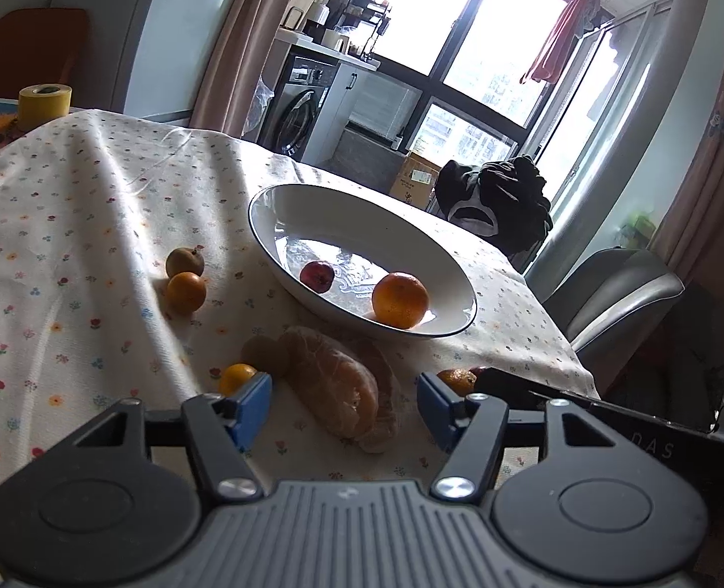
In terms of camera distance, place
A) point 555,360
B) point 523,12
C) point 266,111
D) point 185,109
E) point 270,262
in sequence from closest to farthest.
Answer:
point 270,262 → point 555,360 → point 185,109 → point 266,111 → point 523,12

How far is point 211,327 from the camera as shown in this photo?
0.216 m

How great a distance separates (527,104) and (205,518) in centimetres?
291.1

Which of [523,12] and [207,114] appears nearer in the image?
[207,114]

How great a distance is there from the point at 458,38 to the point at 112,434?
293.2 centimetres

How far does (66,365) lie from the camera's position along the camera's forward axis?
146 millimetres

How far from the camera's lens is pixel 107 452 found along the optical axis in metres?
0.059

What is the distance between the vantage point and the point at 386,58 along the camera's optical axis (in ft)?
7.851

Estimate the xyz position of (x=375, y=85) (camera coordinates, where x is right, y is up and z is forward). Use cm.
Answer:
(12.1, 159.2, 252.3)

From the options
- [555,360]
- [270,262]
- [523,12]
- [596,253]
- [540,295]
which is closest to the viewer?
[270,262]

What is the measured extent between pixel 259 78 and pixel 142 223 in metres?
1.118

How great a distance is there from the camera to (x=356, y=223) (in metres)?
0.372

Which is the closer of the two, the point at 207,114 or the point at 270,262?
the point at 270,262

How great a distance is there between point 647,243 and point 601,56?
1392 mm

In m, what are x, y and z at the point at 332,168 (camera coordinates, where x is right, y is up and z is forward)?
(-0.224, 0.979, 2.775)

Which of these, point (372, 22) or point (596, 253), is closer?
point (596, 253)

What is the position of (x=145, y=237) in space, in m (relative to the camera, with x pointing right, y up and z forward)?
(-0.162, 0.042, 0.243)

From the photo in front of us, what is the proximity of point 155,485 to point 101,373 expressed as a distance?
14.0 centimetres

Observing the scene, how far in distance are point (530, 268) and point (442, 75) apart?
181.9 cm

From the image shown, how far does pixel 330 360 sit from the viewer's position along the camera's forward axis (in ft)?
0.652

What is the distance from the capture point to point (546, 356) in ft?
1.222

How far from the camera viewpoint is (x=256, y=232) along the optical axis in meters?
0.243

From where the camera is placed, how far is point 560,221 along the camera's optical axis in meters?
1.284
